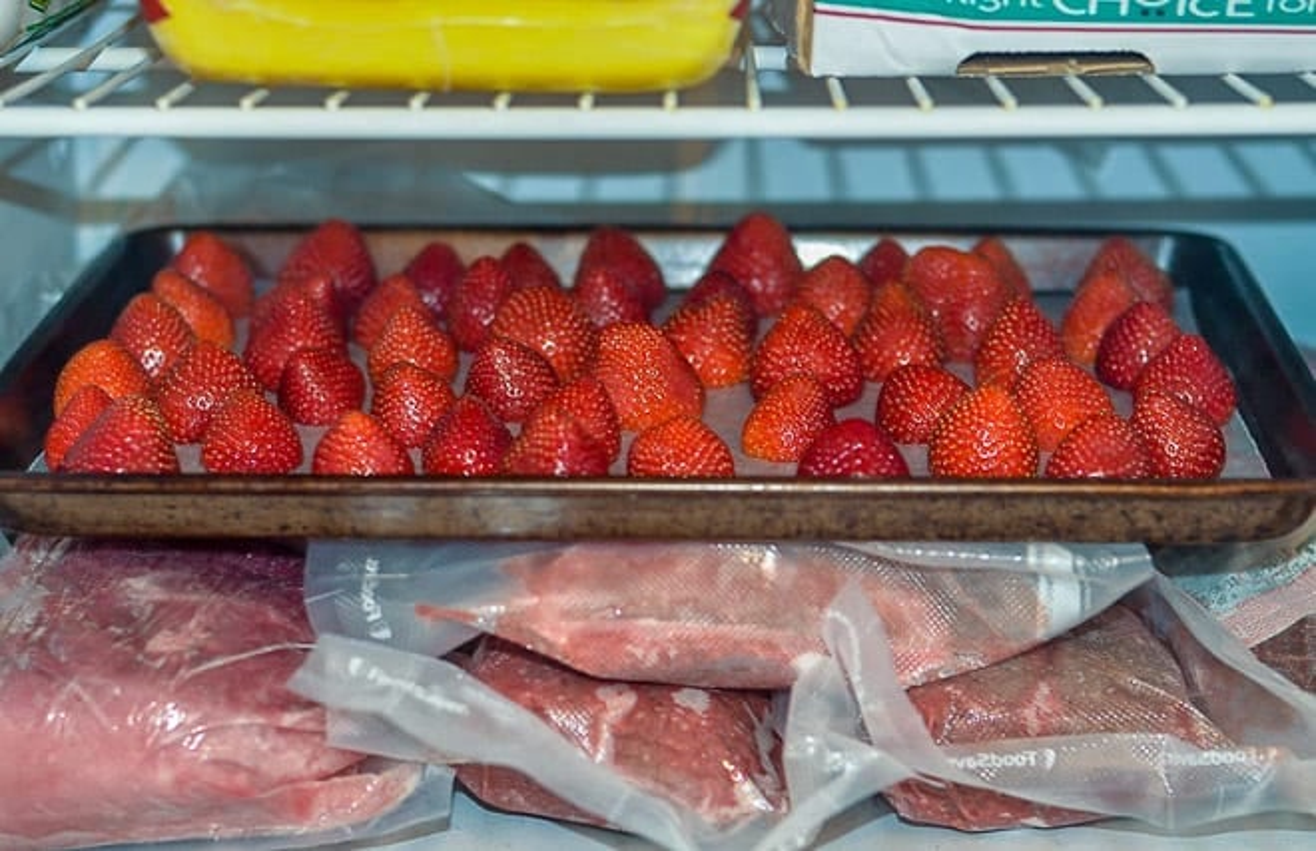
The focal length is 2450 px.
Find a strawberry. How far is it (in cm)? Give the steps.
Pixel: (124, 441)
Edge pixels: (64, 453), (168, 431)
Apparent size = √((168 - 64)² + (453 - 431)²) = 106 px
Physical size ≈ 3.4 cm
Depth = focal length · physical size / apparent size = 2450 · 3.4 / 106 = 78.6 cm
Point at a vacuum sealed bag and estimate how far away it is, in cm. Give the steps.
Pixel: (714, 602)
Edge pixels: (308, 596), (1145, 578)
Apparent size = √((1145 - 308)² + (596 - 578)²) = 837 px
Physical size ≈ 26.7 cm
Depth = focal length · physical size / apparent size = 2450 · 26.7 / 837 = 78.2 cm
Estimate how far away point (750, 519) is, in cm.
75.2
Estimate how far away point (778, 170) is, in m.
1.025
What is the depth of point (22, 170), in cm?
95.8
